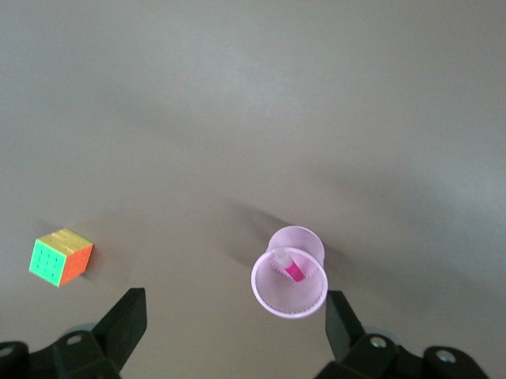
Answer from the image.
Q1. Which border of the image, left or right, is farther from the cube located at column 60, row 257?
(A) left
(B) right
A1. (B) right

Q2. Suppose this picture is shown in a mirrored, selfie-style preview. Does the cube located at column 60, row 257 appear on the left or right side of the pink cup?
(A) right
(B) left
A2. (A) right

